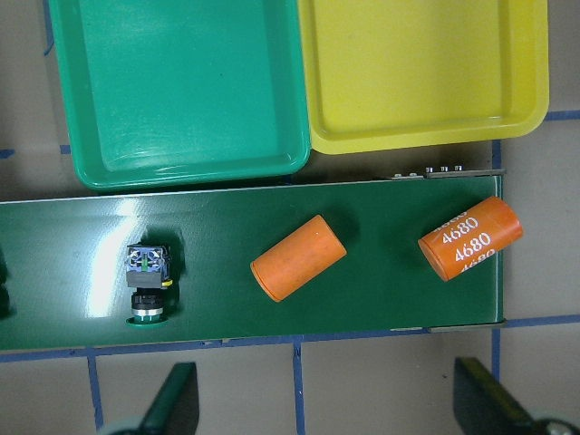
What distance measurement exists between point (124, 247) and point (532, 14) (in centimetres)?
48.2

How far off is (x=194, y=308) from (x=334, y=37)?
12.79 inches

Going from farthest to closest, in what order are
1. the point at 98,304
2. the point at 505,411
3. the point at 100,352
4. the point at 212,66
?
the point at 100,352 → the point at 212,66 → the point at 98,304 → the point at 505,411

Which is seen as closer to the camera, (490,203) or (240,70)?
(490,203)

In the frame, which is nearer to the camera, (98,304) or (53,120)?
(98,304)

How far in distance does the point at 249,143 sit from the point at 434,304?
26.1cm

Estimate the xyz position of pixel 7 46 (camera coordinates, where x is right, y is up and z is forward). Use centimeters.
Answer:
(-31.5, 18.4, 45.4)

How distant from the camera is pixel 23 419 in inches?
19.96

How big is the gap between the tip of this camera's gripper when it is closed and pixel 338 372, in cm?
37.2

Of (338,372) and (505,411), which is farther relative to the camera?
(338,372)

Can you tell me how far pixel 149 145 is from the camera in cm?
46.6

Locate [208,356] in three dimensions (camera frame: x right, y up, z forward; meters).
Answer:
(-0.103, -0.170, 0.500)

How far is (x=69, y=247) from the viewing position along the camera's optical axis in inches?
16.53

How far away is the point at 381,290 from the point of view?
1.405 feet

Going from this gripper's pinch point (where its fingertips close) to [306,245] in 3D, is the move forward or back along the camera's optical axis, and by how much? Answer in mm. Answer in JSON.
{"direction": "forward", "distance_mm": 234}

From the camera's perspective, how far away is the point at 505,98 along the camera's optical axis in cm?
46.4

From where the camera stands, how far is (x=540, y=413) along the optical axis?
518mm

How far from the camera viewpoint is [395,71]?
46.1 cm

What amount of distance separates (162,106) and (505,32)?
1.258 feet

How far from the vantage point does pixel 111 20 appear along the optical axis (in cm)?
44.8

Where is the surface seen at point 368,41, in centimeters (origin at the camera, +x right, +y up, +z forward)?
(8.0, 18.9, 45.7)

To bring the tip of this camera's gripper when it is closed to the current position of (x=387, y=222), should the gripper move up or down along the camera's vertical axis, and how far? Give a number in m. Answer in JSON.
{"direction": "up", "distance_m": 0.052}

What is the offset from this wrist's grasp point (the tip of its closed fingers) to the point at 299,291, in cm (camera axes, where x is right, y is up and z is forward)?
(-0.7, -1.8, 26.8)

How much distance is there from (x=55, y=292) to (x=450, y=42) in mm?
495

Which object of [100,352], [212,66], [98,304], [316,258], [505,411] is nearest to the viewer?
[505,411]

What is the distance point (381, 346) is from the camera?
0.502m

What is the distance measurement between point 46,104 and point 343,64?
1.085 feet
